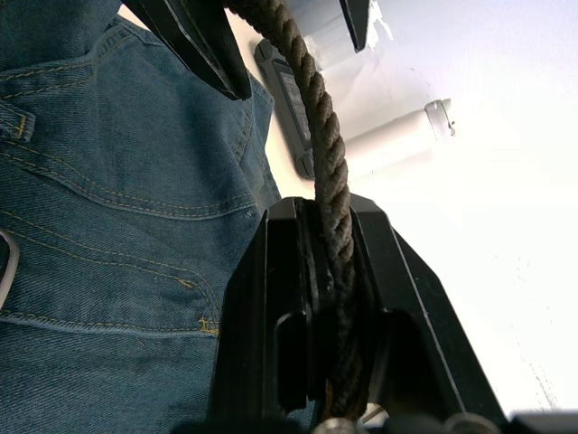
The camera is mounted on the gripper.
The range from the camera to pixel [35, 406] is 14.1 cm.
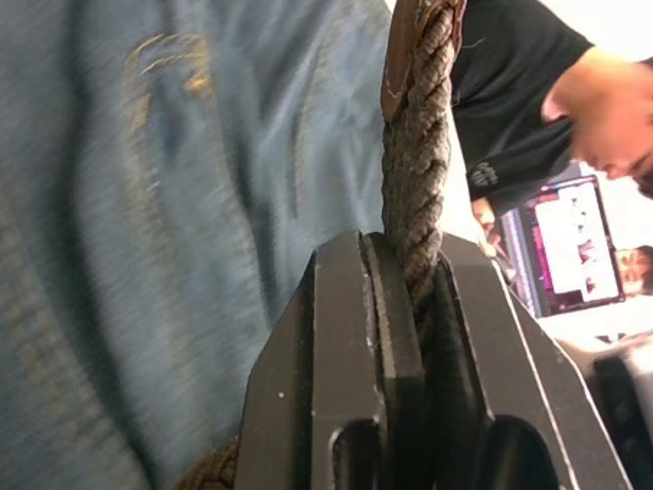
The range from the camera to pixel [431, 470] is 6.4 cm.
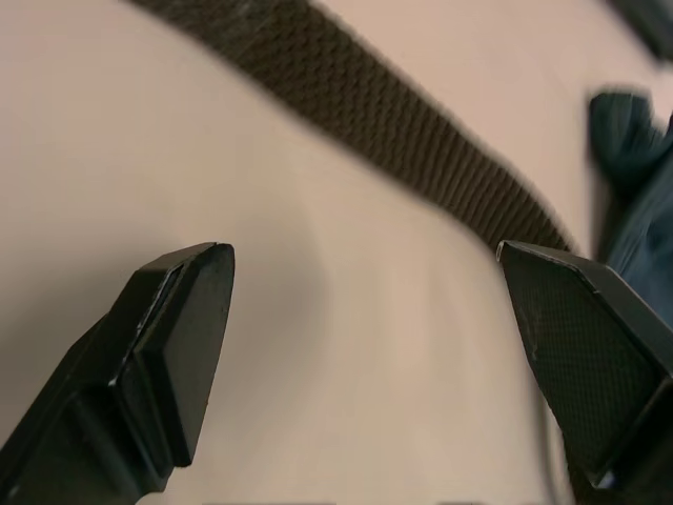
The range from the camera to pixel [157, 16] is 11.5 cm.
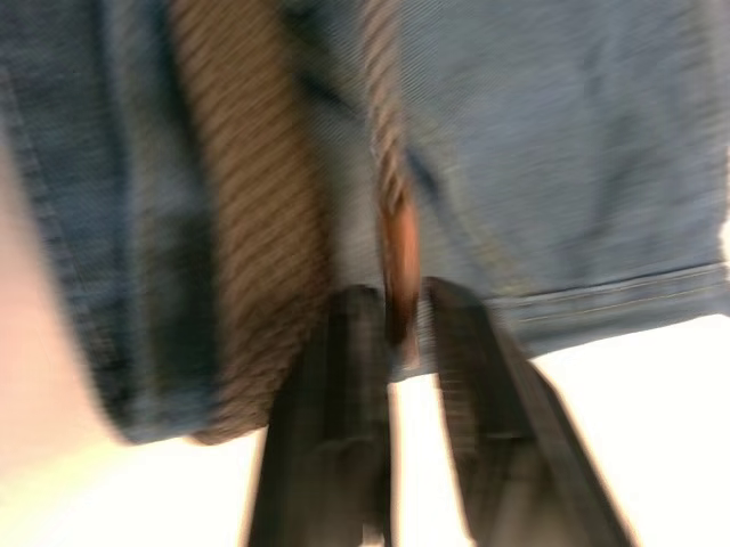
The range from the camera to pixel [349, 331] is 7.5 cm.
